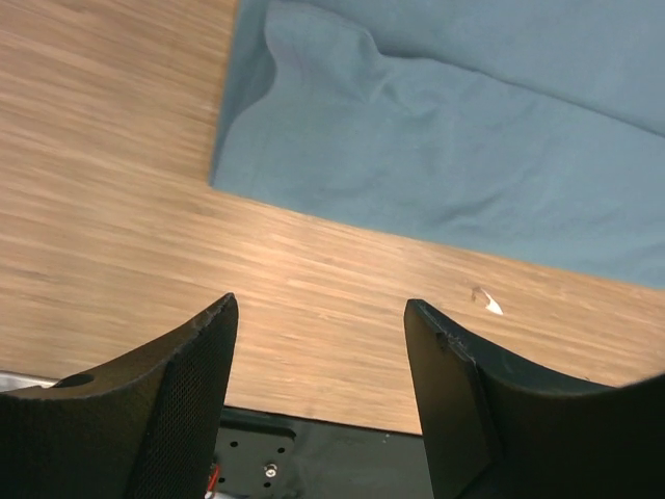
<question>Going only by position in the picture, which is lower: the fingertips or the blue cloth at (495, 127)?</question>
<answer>In the picture, the fingertips appear lower than the blue cloth at (495, 127).</answer>
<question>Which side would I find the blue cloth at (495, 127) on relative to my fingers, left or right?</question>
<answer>Right, as far as I can tell.</answer>
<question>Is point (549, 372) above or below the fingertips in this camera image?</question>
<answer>In the camera image, point (549, 372) is below the fingertips.</answer>
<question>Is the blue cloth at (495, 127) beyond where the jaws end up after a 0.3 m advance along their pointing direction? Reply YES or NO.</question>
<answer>NO</answer>
